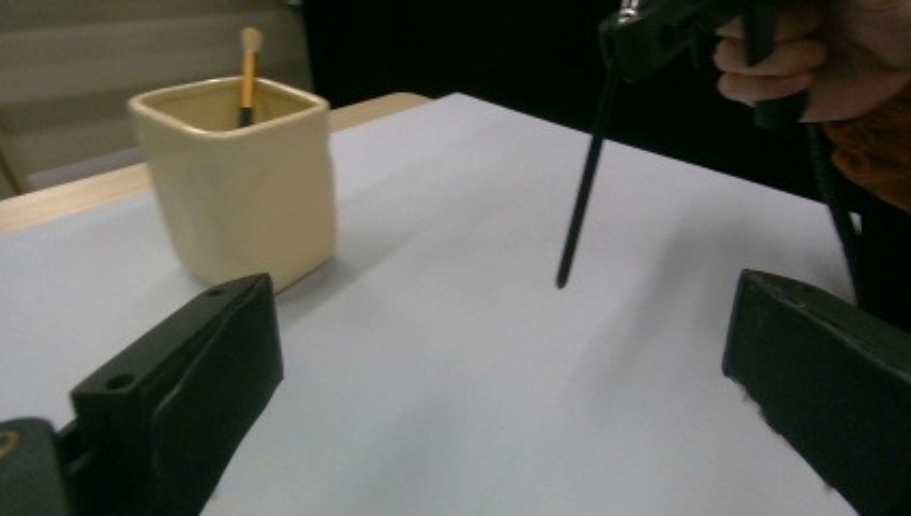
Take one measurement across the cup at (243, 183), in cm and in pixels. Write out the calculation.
Real size ≈ 9.6 cm
Opposite edges: (155, 191), (331, 177)
Apparent size = √((331 - 155)² + (191 - 177)²) = 177 px
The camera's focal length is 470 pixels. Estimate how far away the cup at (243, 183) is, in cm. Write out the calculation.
Depth = focal length · real size / apparent size = 470 · 9.6 / 177 = 25.5 cm
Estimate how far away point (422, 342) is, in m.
0.27
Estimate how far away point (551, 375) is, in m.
0.26
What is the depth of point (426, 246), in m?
0.35
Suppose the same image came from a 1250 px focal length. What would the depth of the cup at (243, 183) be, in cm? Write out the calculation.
Depth = focal length · real size / apparent size = 1250 · 9.6 / 177 = 67.8 cm
